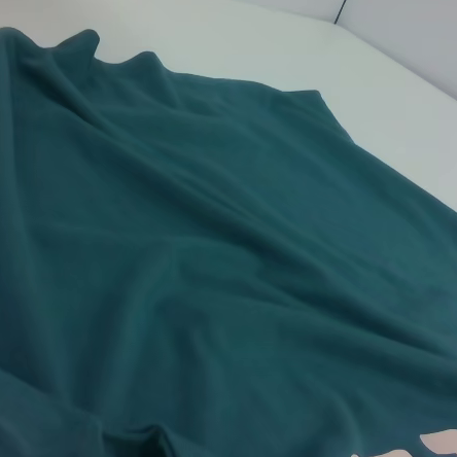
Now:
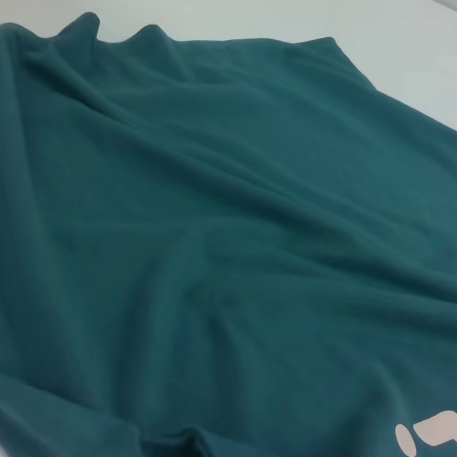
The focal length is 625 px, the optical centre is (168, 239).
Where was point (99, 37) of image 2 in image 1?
[96, 55]
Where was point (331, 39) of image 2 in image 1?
[317, 92]
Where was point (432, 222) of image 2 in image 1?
[398, 273]
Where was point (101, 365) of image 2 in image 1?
[67, 361]
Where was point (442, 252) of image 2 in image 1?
[405, 301]
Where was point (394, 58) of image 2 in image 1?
[374, 120]
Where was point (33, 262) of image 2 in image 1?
[9, 253]
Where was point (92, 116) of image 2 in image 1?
[82, 127]
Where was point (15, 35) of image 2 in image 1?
[15, 40]
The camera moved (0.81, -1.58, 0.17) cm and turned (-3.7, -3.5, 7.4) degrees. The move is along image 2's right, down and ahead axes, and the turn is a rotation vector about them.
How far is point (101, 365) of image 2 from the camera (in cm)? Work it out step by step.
Same point in image 1: (67, 361)
Lens distortion: small
With the camera's turn undone = (67, 361) rotated by (3.7, 3.5, -7.4) degrees = (120, 328)
Shift in y = 328 - 365 = -37 px
Pixels from centre = 328 - 239 = 89 px
Depth = (focal length × move down - pixels from centre × move ahead) / shift = (625 × (-1.58) - 89 × 0.17) / (-37) = (-987.5 - 15.13) / (-37) = -1002.63 / (-37) = 27.1 cm
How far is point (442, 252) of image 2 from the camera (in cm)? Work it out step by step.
Same point in image 1: (405, 301)
Lens distortion: small
With the camera's turn undone = (405, 301) rotated by (3.7, 3.5, -7.4) degrees = (453, 227)
Shift in y = 227 - 252 = -25 px
Pixels from centre = 227 - 239 = -12 px
Depth = (focal length × move down - pixels from centre × move ahead) / shift = (625 × (-1.58) - (-12) × 0.17) / (-25) = (-987.5 - (-2.04)) / (-25) = -985.46 / (-25) = 39.4 cm
